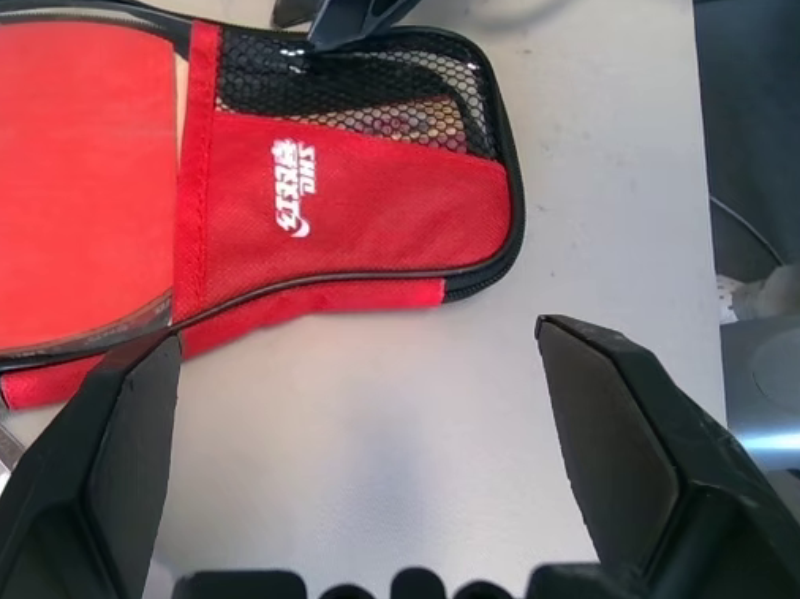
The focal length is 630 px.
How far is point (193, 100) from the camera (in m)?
0.240
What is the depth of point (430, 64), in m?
0.255
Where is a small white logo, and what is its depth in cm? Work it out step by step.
Position in the image: (291, 155)
Edges: (275, 188), (315, 188)
Size in pixels = 315 - 275 = 40 px
Real size: about 1.4 cm
Distance = focal length * real size / size in pixels = 630 * 1.4 / 40 = 22.1 cm
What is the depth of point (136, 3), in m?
0.262
